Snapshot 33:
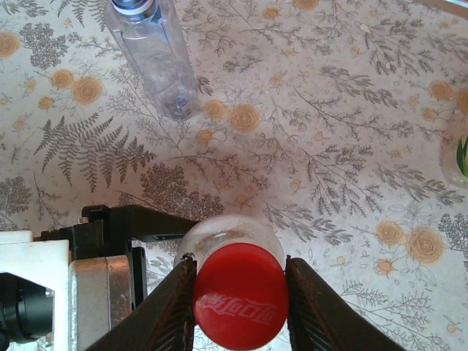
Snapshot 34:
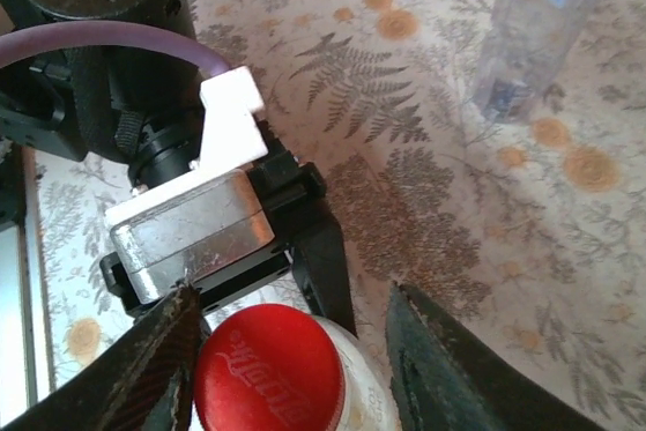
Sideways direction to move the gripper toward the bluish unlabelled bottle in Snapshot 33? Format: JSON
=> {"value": "left"}
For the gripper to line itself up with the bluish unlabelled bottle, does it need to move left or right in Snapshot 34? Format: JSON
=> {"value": "right"}
